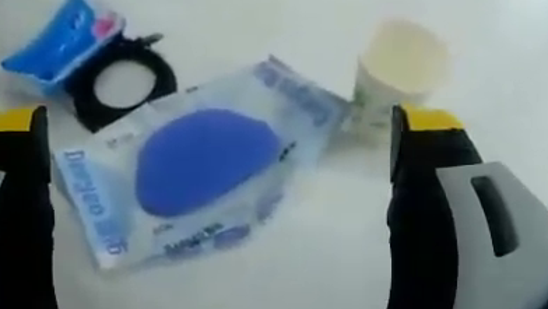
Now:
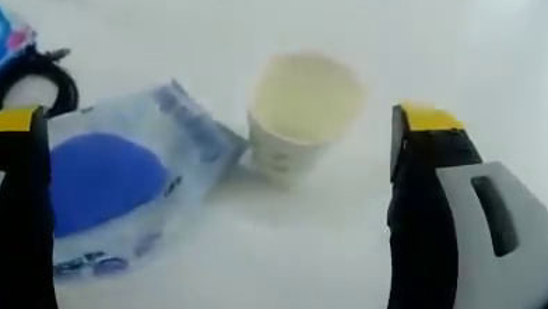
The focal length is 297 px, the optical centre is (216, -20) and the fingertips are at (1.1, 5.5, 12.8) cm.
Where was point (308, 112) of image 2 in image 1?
[408, 72]
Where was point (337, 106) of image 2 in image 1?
[431, 65]
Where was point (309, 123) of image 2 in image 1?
[413, 78]
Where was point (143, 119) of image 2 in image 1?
[249, 93]
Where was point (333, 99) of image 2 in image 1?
[425, 63]
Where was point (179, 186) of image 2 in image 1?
[294, 150]
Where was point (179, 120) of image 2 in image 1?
[285, 92]
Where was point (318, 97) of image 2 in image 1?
[415, 57]
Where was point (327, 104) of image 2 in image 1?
[423, 63]
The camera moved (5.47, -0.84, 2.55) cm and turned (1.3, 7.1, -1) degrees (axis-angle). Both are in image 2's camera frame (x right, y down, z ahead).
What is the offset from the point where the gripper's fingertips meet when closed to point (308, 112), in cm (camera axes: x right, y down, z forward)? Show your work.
Same point in image 1: (408, 72)
Lens distortion: too large to triangulate
Estimated depth ≈ 14.2 cm
Right of the camera ≈ 4.9 cm
Down from the camera ≈ 7.0 cm
Offset = (right, down, depth) - fingertips = (4.9, 7.0, 14.2) - (1.1, 5.5, 12.8) = (3.8, 1.5, 1.4) cm
Between the fingers? maybe
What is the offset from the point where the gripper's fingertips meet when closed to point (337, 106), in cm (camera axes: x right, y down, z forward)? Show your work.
Same point in image 1: (431, 65)
Lens distortion: too large to triangulate
Estimated depth ≈ 14.3 cm
Right of the camera ≈ 6.6 cm
Down from the camera ≈ 6.9 cm
Offset = (right, down, depth) - fingertips = (6.6, 6.9, 14.3) - (1.1, 5.5, 12.8) = (5.5, 1.4, 1.5) cm
Between the fingers? no
